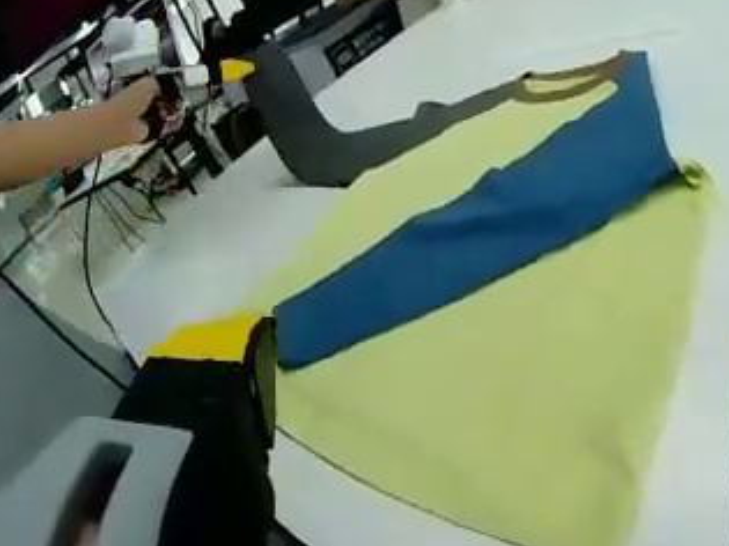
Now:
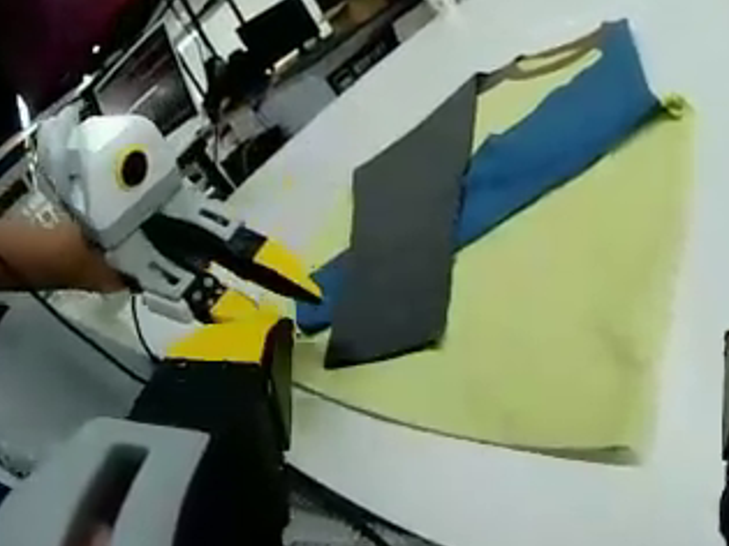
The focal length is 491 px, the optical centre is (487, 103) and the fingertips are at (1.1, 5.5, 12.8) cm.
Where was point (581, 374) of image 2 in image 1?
[567, 471]
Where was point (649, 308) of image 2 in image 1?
[640, 415]
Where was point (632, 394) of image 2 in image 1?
[617, 505]
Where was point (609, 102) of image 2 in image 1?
[621, 154]
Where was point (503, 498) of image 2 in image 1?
out of view
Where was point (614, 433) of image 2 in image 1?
out of view
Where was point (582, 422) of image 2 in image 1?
[564, 524]
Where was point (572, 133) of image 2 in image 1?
[579, 184]
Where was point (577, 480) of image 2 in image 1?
out of view
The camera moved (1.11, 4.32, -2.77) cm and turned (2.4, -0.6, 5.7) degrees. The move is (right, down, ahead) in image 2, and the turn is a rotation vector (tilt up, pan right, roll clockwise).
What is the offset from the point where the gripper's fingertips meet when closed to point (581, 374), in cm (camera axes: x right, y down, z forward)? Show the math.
Same point in image 1: (567, 471)
Lens distortion: too large to triangulate
Estimated depth ≈ 18.1 cm
Right of the camera ≈ 4.0 cm
Down from the camera ≈ 11.4 cm
From the fingertips = (right, down, depth) - fingertips = (4.0, 11.4, 18.1) - (1.1, 5.5, 12.8) = (2.9, 5.9, 5.3) cm
Would the fingertips close on that exact spot? no
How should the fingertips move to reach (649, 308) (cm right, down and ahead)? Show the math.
Same point in image 1: (640, 415)
Lens distortion: too large to triangulate
Estimated depth ≈ 19.4 cm
Right of the camera ≈ 7.1 cm
Down from the camera ≈ 9.0 cm
From the fingertips = (right, down, depth) - fingertips = (7.1, 9.0, 19.4) - (1.1, 5.5, 12.8) = (6.0, 3.5, 6.6) cm
Would the fingertips close on that exact spot? no
